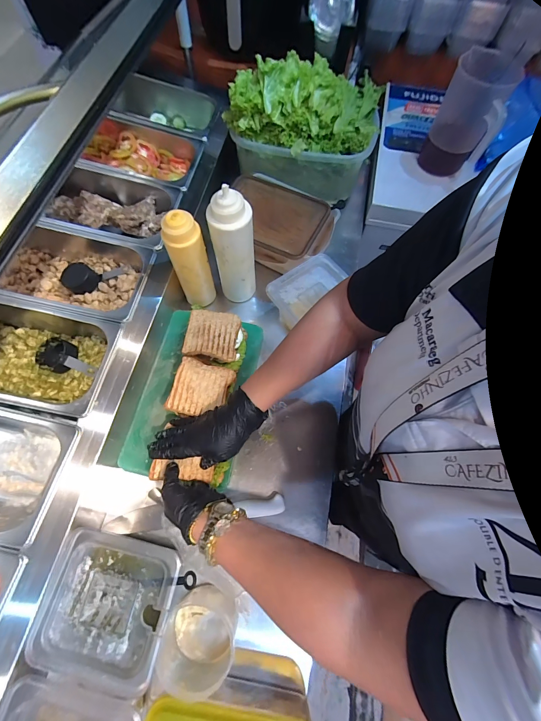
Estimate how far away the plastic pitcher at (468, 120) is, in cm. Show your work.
Endpoints: (503, 52), (424, 171)
Actual span ≈ 33.0 cm
Apparent span = √((503 - 424)² + (171 - 52)²) = 143 px
Focal length ≈ 300 px
Distance from the camera = focal length · actual span / apparent span = 300 · 33.0 / 143 = 69.2 cm
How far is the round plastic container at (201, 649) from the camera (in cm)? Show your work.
Endpoints: (211, 584), (185, 700)
Actual span ≈ 17.7 cm
Apparent span = √((211 - 185)² + (700 - 584)²) = 119 px
Distance from the camera = focal length · actual span / apparent span = 300 · 17.7 / 119 = 44.6 cm
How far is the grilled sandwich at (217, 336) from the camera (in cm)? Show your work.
Endpoints: (187, 326), (244, 339)
Actual span ≈ 11.4 cm
Apparent span = √((244 - 187)² + (339 - 326)²) = 58 px
Distance from the camera = focal length · actual span / apparent span = 300 · 11.4 / 58 = 59.0 cm
